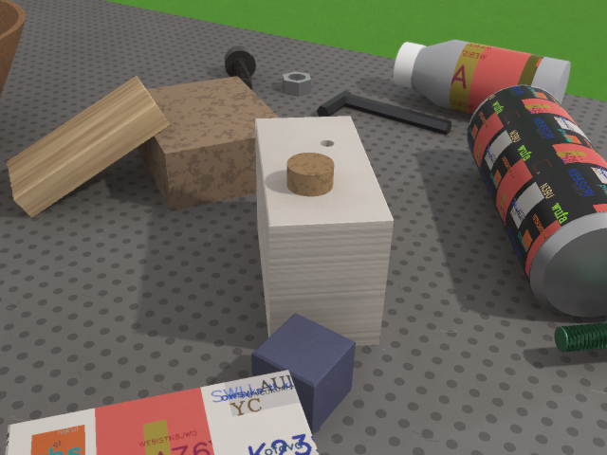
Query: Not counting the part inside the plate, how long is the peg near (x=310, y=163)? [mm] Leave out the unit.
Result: 9
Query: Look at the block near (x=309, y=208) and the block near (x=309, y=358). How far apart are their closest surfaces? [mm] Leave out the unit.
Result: 6
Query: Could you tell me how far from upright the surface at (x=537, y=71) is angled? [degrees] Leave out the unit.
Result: 55
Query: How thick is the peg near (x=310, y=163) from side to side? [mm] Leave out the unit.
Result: 17
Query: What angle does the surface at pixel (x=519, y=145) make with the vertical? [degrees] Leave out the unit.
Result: 49
